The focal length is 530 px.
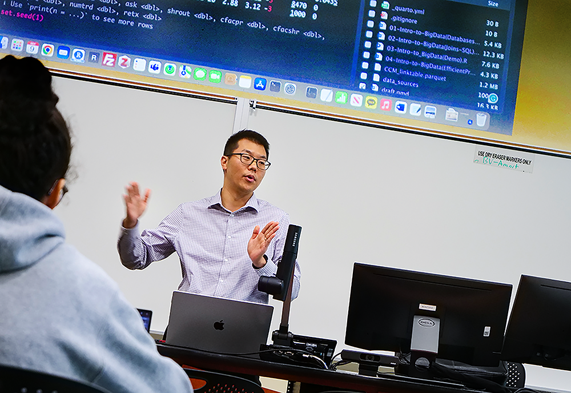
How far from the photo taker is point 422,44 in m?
3.23

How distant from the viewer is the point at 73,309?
0.70 m

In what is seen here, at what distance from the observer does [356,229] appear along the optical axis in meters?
3.09

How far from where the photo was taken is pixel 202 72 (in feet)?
10.3

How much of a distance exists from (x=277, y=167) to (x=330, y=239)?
522 mm

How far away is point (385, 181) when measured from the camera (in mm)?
3137

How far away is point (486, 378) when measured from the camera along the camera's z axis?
1.98m

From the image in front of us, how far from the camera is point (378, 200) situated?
3119mm

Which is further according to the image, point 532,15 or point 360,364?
point 532,15

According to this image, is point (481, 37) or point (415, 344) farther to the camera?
point (481, 37)

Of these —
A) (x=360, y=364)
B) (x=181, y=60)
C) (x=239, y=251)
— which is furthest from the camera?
(x=181, y=60)

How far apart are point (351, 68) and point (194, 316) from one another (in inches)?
77.0

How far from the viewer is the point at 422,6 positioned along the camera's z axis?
10.7 ft

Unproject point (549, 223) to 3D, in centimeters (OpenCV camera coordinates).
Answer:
(159, 16, 319)

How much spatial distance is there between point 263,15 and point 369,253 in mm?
1559

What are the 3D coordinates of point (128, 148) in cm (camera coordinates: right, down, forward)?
(-90, -28, 305)

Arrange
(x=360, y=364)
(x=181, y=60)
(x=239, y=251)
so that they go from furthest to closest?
1. (x=181, y=60)
2. (x=239, y=251)
3. (x=360, y=364)

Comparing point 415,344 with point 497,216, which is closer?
point 415,344

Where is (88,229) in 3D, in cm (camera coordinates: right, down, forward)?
(-112, 19, 300)

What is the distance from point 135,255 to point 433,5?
91.4 inches

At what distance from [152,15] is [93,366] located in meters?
2.83

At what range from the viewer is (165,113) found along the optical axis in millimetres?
3084

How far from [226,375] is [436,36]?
2610 mm
